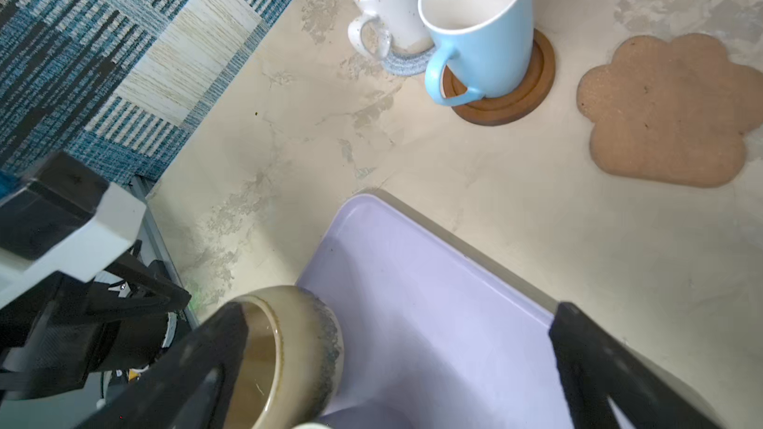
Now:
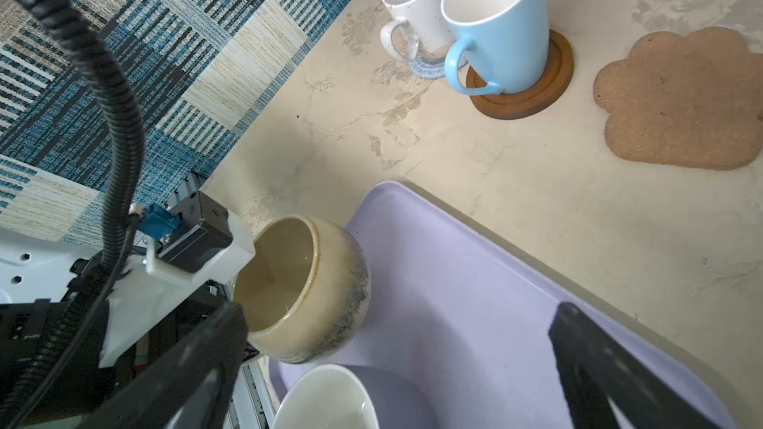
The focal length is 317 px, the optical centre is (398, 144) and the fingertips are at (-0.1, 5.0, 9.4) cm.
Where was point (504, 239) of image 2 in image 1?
[489, 258]
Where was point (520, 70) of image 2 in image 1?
[503, 75]
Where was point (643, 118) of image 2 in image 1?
[628, 130]
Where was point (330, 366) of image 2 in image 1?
[310, 425]
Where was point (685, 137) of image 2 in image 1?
[669, 152]
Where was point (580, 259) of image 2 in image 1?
[567, 280]
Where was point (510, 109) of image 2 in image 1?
[491, 116]
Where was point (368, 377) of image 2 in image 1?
[351, 417]
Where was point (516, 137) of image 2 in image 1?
[498, 146]
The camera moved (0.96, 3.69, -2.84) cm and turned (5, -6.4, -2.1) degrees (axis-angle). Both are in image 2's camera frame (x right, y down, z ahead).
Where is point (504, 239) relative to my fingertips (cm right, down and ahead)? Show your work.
Match in image 1: (489, 258)
Lens distortion: small
With the camera's turn undone = (489, 258) rotated by (-5, 6.4, 2.1) degrees = (528, 300)
Disparity in y = 300 - 239 = 61 px
Pixels from centre = 300 - 144 = 156 px
Depth = (focal length * move down - pixels from centre * move ahead) / disparity = (317 * 3.69 - 156 * (-2.84)) / 61 = (1169.73 - (-443.04)) / 61 = 1612.77 / 61 = 26.4 cm
Right of the camera ~ 8.8 cm
Down from the camera ~ 7.5 cm
Offset = (right, down, depth) - fingertips = (8.8, 7.5, 26.4) - (-0.1, 5.0, 9.4) = (8.9, 2.5, 17.0) cm
Between the fingers? no
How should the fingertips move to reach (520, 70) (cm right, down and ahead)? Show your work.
Match in image 1: (503, 75)
Lens distortion: small
With the camera's turn undone = (503, 75) rotated by (-5, 6.4, 2.1) degrees = (544, 106)
Disparity in y = 106 - 70 = 36 px
Pixels from centre = 106 - 144 = -38 px
Depth = (focal length * move down - pixels from centre * move ahead) / disparity = (317 * 3.69 - (-38) * (-2.84)) / 36 = (1169.73 - 107.92) / 36 = 1061.81 / 36 = 29.5 cm
Right of the camera ~ 11.4 cm
Down from the camera ~ -6.4 cm
Offset = (right, down, depth) - fingertips = (11.4, -6.4, 29.5) - (-0.1, 5.0, 9.4) = (11.5, -11.4, 20.1) cm
Between the fingers? no
